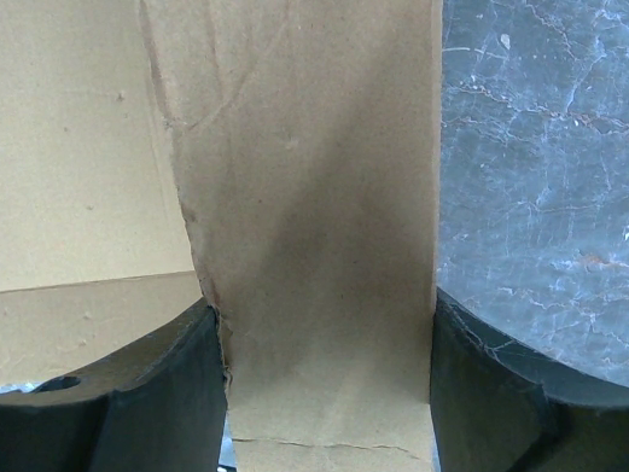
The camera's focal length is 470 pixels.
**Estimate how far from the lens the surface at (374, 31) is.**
0.093 metres.

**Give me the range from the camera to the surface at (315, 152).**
0.103 metres.

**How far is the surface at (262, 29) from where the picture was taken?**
0.093 metres.

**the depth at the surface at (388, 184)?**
0.106 metres.

